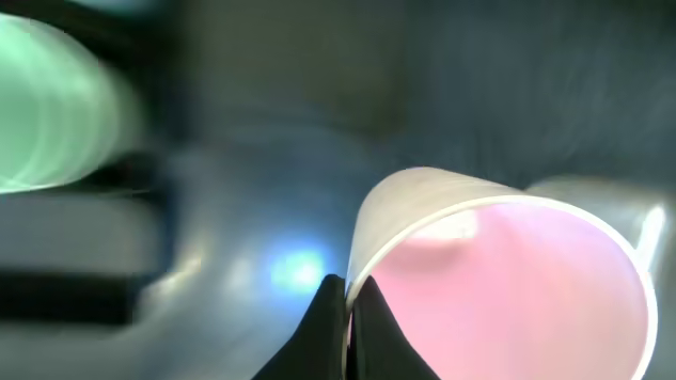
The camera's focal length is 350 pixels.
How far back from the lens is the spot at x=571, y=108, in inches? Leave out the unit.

12

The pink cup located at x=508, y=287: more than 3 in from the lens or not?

Yes

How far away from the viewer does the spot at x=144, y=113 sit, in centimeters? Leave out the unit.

23

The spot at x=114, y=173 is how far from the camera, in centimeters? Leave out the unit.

24

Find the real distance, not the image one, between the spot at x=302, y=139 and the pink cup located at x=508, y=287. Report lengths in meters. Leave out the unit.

0.18

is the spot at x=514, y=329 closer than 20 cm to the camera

Yes

